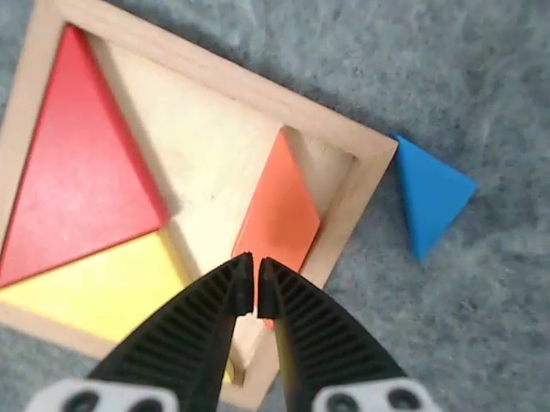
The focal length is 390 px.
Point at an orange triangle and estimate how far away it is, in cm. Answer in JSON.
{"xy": [279, 227], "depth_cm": 14.1}
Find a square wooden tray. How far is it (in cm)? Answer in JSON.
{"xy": [204, 118], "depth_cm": 13.5}
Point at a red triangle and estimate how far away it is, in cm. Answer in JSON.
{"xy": [88, 196], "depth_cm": 13.4}
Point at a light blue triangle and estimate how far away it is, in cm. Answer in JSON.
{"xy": [438, 190], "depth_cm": 13.8}
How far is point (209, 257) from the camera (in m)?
0.148
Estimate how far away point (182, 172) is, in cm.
14.0
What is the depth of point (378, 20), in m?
0.129
